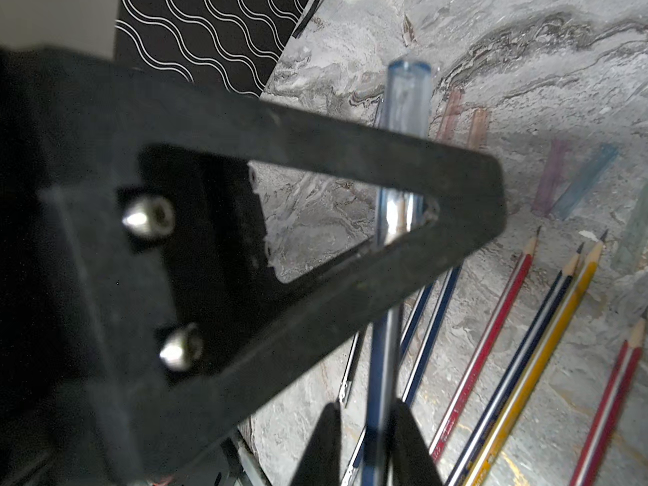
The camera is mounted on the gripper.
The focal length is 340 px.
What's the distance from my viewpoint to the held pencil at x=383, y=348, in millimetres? 81 mm.
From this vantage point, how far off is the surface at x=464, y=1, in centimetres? Roughly 30.9 cm from the viewpoint.
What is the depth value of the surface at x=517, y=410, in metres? 0.167 m.
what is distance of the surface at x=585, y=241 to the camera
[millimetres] 170 mm or so.
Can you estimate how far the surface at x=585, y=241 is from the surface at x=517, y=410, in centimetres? 9.5 cm or so.
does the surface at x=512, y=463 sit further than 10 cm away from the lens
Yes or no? yes
